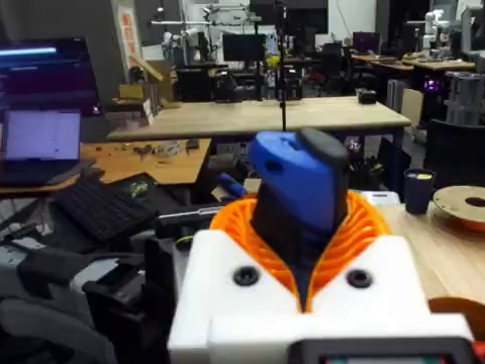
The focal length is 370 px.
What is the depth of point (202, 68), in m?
3.71
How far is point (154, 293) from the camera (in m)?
0.34
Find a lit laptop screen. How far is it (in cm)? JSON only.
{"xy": [42, 137], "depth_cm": 179.4}
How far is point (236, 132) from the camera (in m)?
2.46
